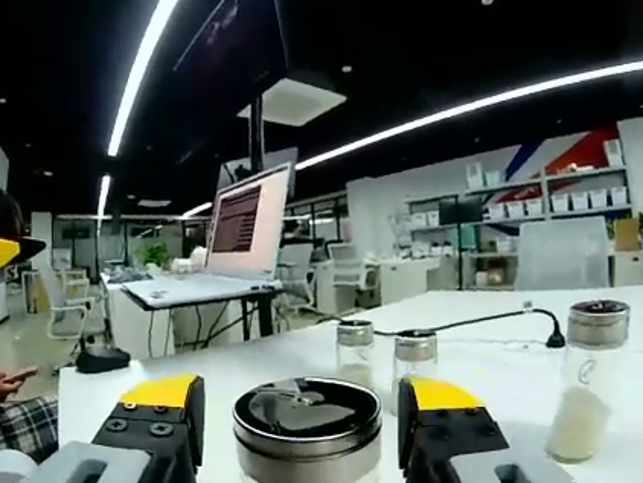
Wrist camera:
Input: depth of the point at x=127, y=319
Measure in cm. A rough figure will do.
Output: 178 cm
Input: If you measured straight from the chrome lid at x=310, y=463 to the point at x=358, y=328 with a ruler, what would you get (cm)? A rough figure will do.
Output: 28 cm
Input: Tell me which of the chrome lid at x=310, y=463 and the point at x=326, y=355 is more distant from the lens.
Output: The point at x=326, y=355
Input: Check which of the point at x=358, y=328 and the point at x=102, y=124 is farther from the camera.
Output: The point at x=102, y=124
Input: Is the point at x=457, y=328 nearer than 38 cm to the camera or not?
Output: No
